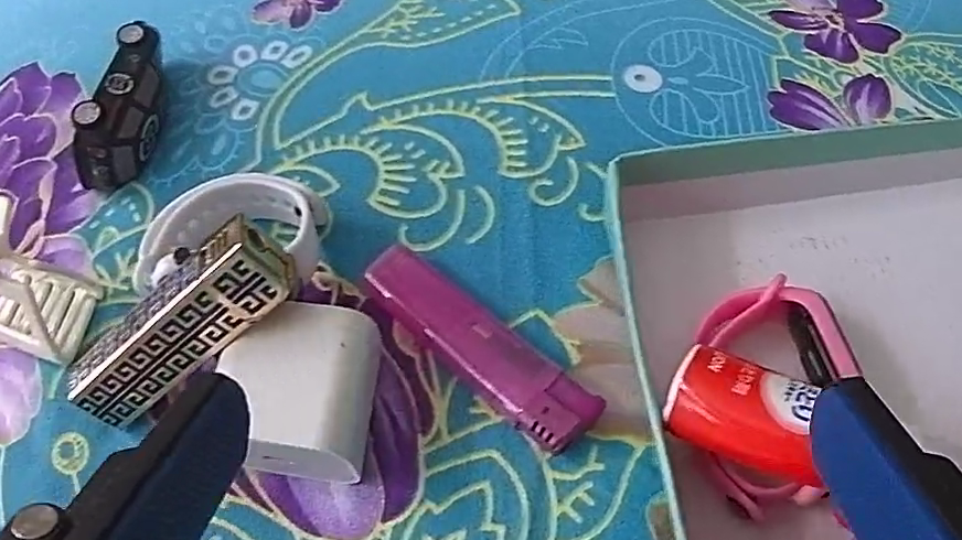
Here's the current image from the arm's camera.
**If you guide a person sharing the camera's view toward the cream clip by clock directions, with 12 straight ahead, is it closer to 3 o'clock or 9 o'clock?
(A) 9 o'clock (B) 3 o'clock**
A

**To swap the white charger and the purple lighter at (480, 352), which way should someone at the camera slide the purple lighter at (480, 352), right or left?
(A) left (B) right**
A

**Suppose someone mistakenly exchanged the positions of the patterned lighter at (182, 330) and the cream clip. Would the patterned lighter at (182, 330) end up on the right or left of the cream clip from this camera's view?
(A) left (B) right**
A

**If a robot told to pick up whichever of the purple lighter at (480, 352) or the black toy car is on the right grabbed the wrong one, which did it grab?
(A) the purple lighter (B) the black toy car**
B

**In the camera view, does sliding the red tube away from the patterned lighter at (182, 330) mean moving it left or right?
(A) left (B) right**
B

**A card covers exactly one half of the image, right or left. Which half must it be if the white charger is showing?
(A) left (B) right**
B

